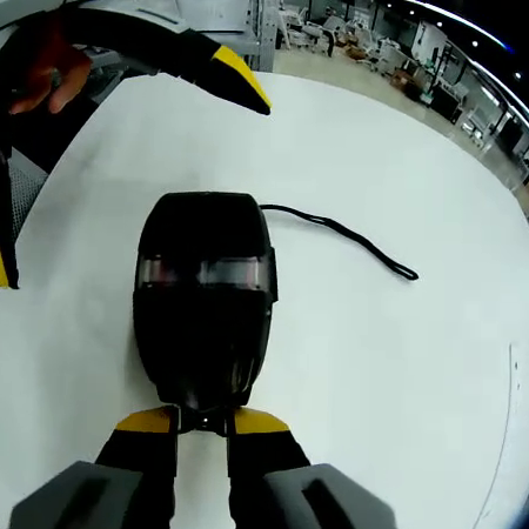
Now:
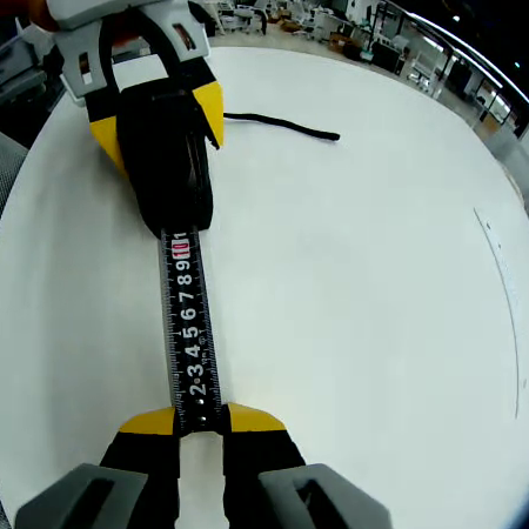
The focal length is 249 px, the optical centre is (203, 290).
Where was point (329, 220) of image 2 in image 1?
[366, 398]
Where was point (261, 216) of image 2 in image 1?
[295, 392]
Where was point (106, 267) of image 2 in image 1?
[112, 409]
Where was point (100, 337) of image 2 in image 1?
hidden
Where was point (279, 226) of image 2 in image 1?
[310, 406]
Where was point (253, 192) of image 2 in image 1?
[297, 354]
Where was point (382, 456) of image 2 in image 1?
out of view
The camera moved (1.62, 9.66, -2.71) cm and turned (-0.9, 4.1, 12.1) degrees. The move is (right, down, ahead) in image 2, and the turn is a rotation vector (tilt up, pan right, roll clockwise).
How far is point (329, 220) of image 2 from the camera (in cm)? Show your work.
In image 1: (366, 398)
Lens distortion: too large to triangulate
Depth by eye ~ 16.0 cm
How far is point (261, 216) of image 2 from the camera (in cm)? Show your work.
In image 1: (295, 392)
Lens distortion: too large to triangulate
Depth by eye ~ 16.3 cm
